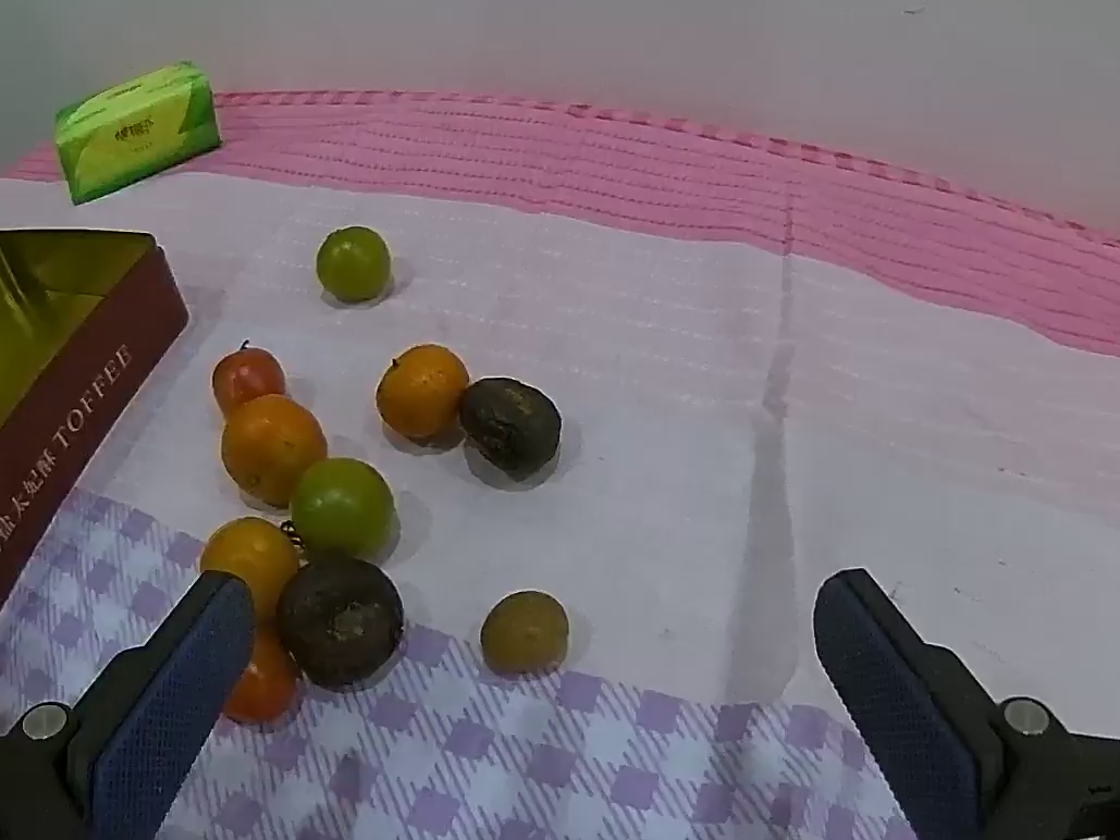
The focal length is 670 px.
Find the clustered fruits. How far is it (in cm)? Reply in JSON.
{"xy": [321, 499], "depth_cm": 20.5}
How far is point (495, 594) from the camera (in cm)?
21.3
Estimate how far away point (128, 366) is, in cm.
27.2
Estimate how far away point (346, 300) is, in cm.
31.9
